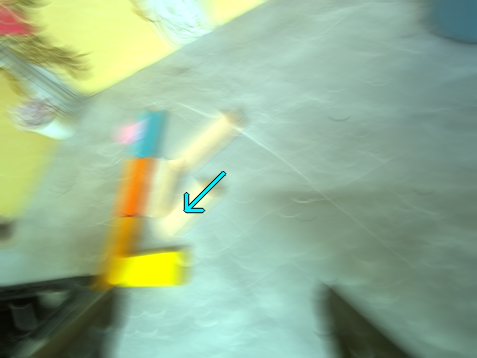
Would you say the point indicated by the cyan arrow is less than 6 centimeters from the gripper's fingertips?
Nope.
